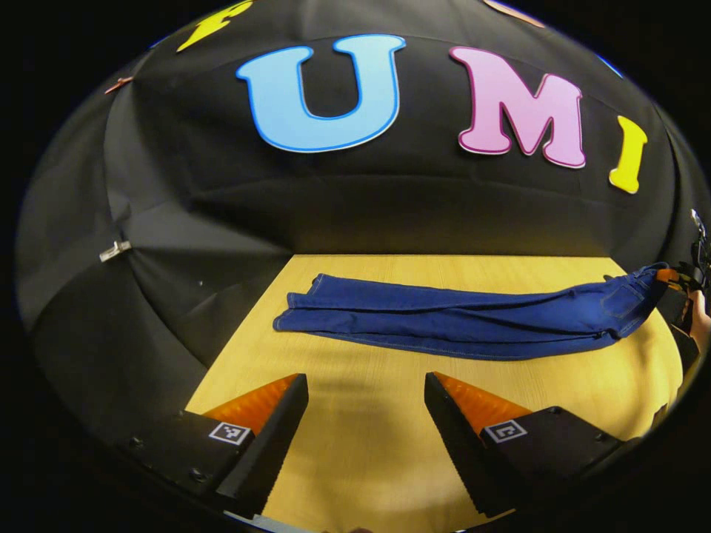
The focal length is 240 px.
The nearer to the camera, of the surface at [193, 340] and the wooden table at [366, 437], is the wooden table at [366, 437].
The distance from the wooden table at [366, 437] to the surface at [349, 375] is 5 inches.
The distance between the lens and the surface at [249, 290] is 27 inches.
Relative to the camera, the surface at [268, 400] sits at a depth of 4 inches.
